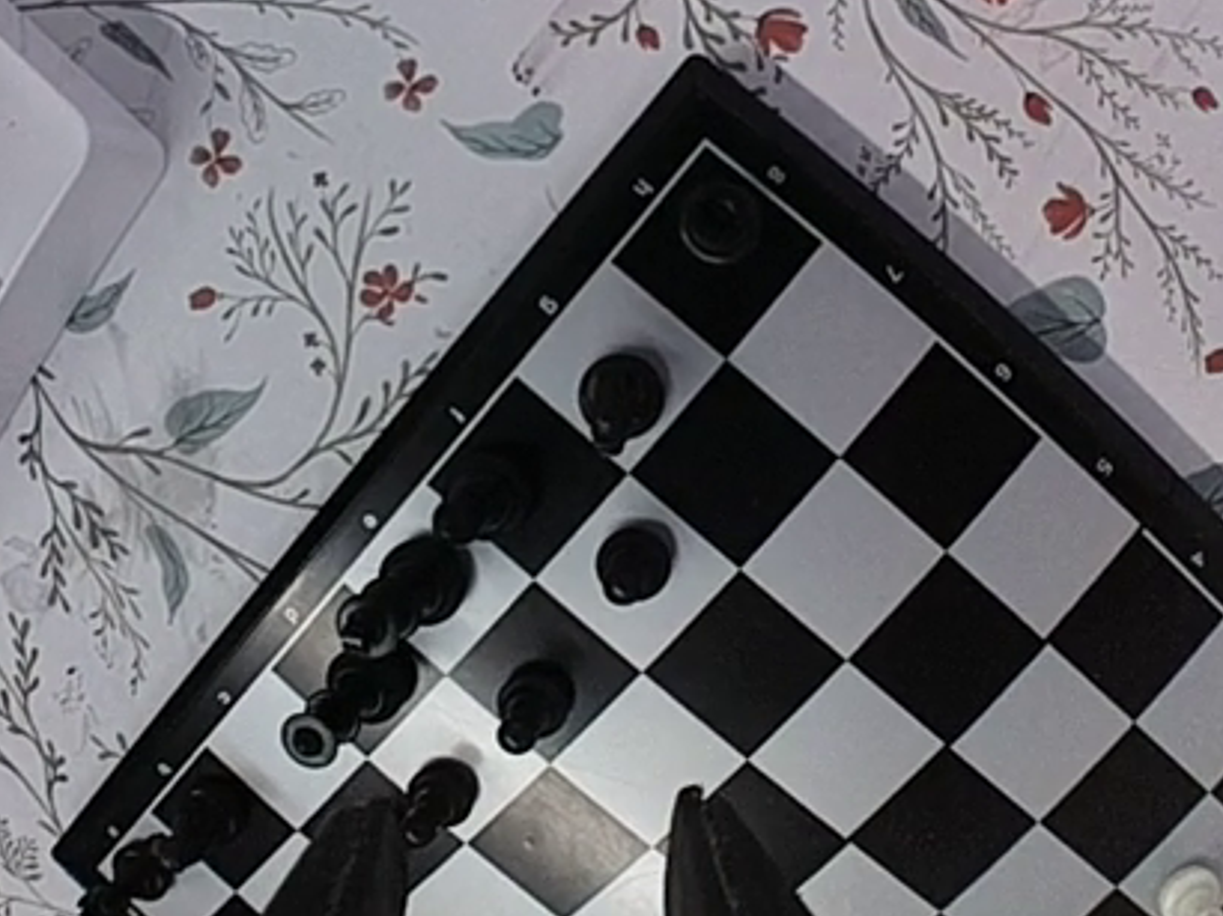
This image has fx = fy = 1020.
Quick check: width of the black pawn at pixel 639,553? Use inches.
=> I'd estimate 0.6 inches.
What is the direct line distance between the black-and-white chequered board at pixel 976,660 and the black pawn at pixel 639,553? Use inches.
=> Looks like 3.1 inches.
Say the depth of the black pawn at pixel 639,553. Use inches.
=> I'd estimate 8.3 inches.
